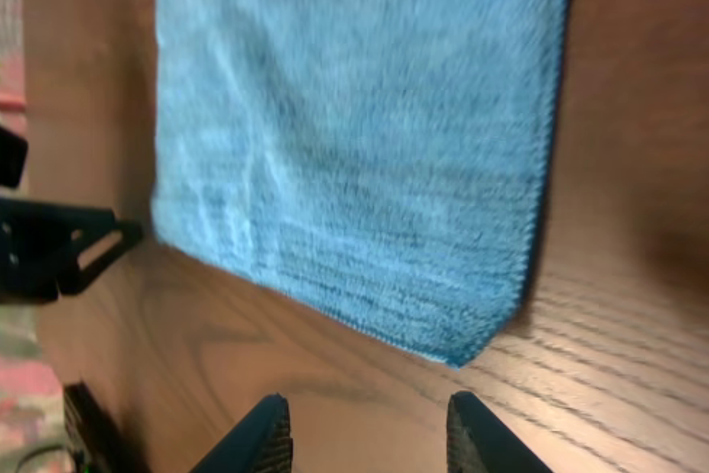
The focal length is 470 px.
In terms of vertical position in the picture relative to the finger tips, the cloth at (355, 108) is further up.
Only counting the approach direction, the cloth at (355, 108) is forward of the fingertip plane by 0.12 m.
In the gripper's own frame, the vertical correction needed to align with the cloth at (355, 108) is 0.05 m up.
